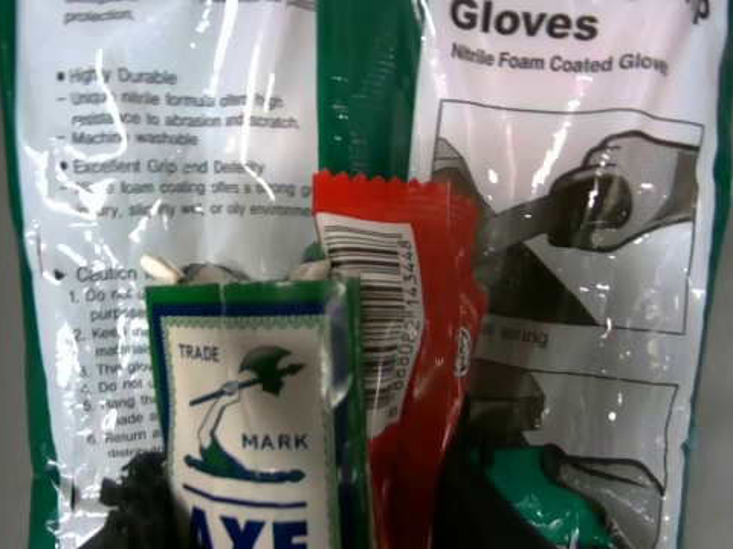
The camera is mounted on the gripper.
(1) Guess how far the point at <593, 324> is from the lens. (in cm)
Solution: 10.0
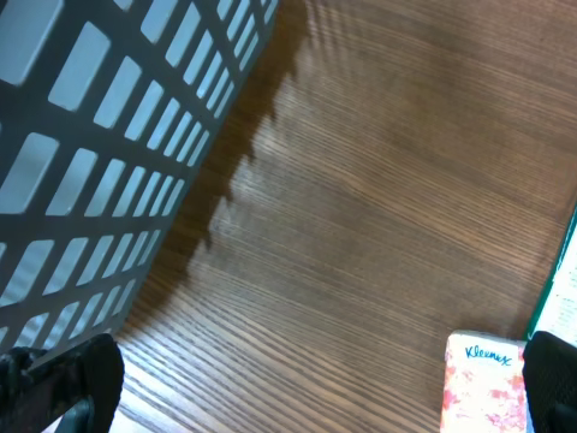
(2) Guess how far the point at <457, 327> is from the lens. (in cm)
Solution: 28.2
